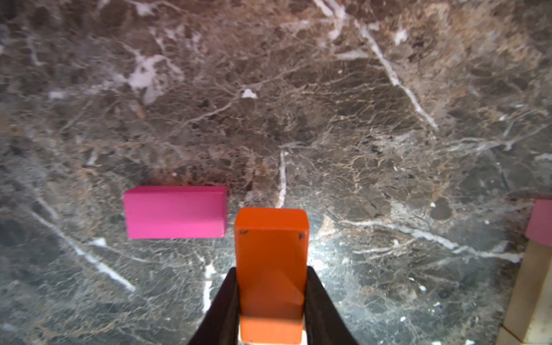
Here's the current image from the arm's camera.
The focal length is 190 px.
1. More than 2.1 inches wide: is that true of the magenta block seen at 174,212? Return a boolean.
false
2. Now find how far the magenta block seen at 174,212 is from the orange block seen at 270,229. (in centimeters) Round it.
around 7 centimeters
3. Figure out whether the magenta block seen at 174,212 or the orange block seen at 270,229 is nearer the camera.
the orange block
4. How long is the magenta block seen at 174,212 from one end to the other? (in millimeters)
around 62 millimeters
